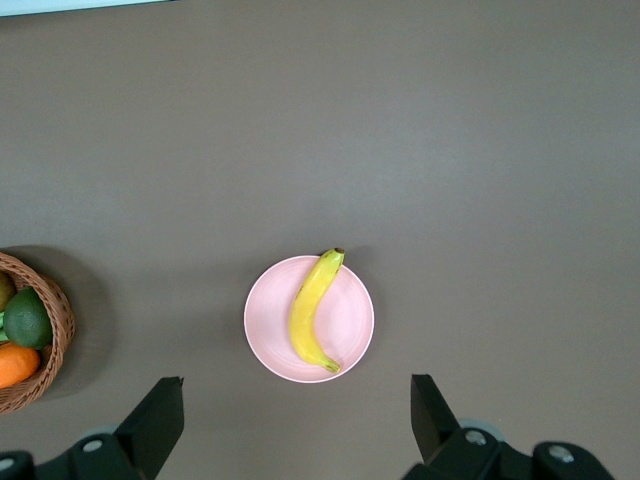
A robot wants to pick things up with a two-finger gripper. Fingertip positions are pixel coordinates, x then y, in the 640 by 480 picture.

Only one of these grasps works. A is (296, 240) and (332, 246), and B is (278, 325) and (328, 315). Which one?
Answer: B

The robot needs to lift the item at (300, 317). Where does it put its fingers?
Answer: [[284, 314], [320, 320]]

